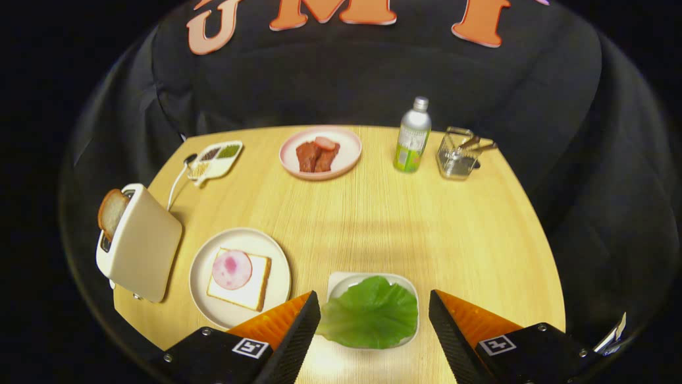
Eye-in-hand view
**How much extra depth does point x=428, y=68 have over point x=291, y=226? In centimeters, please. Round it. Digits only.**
10

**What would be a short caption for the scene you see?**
Making a sandwich at a table

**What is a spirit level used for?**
A spirit level is used to check whether a surface is perfectly horizontal or vertical.

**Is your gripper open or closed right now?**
Your gripper is open, with a wide gap between its fingers.

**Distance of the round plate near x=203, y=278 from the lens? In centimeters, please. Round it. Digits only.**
31

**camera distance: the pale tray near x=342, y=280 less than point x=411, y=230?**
Yes.

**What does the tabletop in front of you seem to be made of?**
It seems to be made of light-coloured wood or a wood-look laminate.

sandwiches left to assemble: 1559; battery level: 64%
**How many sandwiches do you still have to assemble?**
You still have 1559 sandwiches to assemble.

